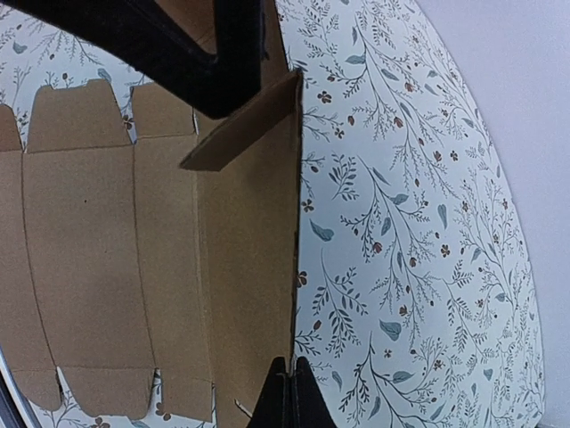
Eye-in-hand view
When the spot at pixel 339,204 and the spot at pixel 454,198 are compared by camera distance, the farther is the spot at pixel 454,198.
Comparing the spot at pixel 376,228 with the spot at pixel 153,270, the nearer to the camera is the spot at pixel 153,270.
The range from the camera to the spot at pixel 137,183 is 21 cm.
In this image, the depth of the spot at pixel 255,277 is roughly 14 cm.
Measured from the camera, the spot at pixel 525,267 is 42 cm away.
